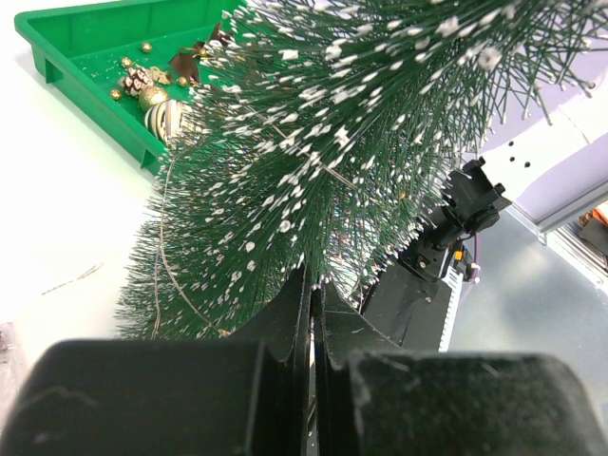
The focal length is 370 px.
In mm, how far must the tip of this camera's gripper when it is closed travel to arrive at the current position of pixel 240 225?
35

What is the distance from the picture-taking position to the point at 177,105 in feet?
1.34

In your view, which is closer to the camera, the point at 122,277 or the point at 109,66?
the point at 122,277

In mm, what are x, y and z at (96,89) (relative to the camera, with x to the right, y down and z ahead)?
(-223, -146, 386)

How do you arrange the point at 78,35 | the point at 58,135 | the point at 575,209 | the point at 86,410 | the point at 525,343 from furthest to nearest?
1. the point at 575,209
2. the point at 525,343
3. the point at 78,35
4. the point at 58,135
5. the point at 86,410

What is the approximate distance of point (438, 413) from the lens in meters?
0.03

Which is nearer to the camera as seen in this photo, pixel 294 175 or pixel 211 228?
pixel 294 175

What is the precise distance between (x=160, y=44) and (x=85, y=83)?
0.718 feet

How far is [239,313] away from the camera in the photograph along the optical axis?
0.17 meters

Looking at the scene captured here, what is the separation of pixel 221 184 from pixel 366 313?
1.175 feet

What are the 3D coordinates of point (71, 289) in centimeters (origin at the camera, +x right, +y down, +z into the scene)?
(-21.2, 5.4, 32.9)

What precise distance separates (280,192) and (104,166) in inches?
13.93

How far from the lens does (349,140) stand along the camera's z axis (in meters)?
0.12

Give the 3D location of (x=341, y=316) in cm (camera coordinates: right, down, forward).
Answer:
(0.8, 2.2, 9.2)

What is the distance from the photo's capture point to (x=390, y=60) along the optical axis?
0.334ft

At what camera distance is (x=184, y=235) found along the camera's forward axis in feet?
0.57

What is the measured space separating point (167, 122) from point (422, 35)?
1.170 ft

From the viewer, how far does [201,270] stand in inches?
6.70

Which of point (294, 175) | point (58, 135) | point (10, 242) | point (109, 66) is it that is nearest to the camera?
point (294, 175)

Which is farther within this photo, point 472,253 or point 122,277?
point 472,253

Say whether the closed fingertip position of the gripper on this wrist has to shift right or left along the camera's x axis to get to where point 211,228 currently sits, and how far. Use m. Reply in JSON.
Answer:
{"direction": "left", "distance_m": 0.043}

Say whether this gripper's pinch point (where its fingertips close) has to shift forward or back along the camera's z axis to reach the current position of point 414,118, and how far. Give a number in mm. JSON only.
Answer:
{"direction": "back", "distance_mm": 38}

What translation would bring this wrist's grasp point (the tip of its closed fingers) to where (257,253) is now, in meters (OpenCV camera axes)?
(-0.022, -0.009, 0.002)

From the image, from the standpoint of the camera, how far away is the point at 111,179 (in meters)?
0.41

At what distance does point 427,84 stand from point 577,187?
33.22 inches

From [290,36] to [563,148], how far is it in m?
0.45

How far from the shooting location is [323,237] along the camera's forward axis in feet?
0.46
